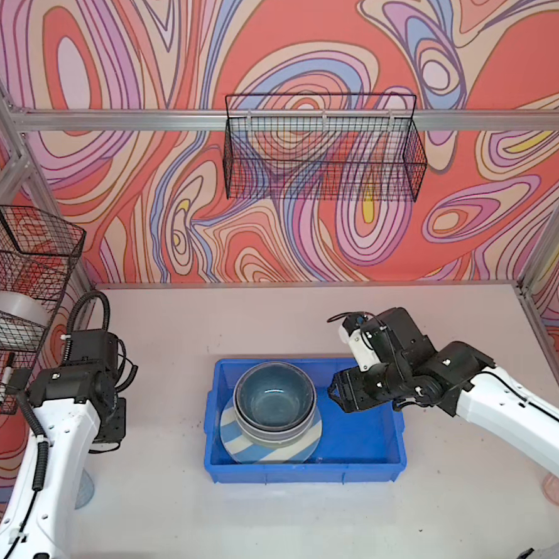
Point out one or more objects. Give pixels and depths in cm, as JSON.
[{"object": "dark blue bowl", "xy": [276, 404], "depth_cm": 88.9}, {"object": "white tape roll", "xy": [2, 319], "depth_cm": 71.0}]
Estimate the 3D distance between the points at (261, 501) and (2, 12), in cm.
98.0
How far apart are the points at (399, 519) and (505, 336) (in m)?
0.56
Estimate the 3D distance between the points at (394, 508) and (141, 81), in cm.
95.2
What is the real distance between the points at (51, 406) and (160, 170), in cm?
68.5
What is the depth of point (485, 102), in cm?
93.4
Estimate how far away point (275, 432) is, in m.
0.80
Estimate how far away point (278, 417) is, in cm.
87.7
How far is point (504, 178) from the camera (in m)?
1.06
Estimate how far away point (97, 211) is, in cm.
109.9
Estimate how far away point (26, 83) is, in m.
0.88
